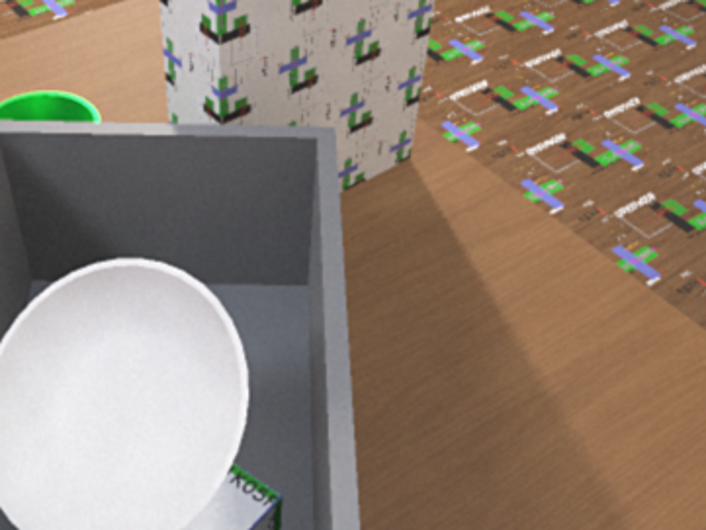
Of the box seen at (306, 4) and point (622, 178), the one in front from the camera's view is the box seen at (306, 4).
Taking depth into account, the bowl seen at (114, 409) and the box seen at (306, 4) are 26.9 centimeters apart.
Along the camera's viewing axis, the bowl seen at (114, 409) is 41.6 centimeters out.
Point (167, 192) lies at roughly 55.3 centimeters from the camera.
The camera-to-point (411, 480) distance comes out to 51.5 centimeters.
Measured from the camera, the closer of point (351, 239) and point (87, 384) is point (87, 384).
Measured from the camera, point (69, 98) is 62.1 centimeters away.
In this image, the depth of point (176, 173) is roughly 54.4 centimeters.
